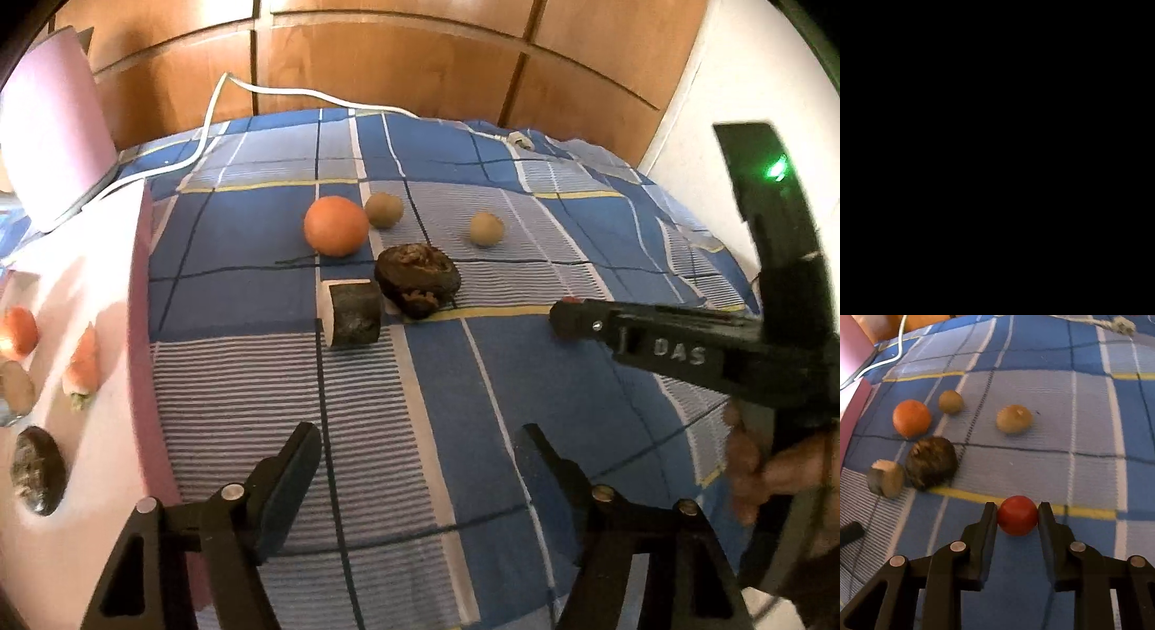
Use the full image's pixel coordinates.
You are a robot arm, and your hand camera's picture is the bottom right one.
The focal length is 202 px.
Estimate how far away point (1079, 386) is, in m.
0.196
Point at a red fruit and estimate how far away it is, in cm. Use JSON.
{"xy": [1017, 520], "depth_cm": 11.5}
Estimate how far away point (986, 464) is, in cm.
16.5
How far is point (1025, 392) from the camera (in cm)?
20.3
